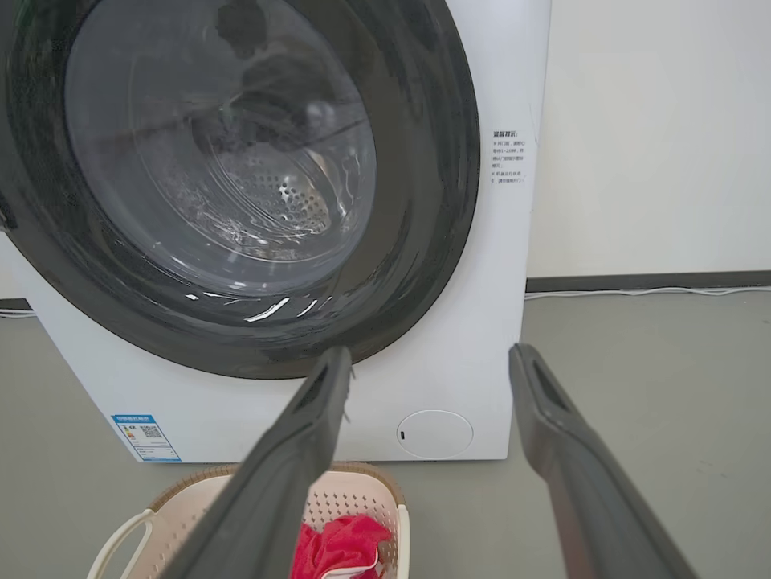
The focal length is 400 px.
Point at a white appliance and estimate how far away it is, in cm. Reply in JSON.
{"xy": [250, 99], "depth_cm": 37.9}
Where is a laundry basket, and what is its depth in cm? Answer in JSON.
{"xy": [353, 489], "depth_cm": 47.9}
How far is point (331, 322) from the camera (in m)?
0.454
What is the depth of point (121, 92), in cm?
36.8
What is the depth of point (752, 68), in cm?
69.7
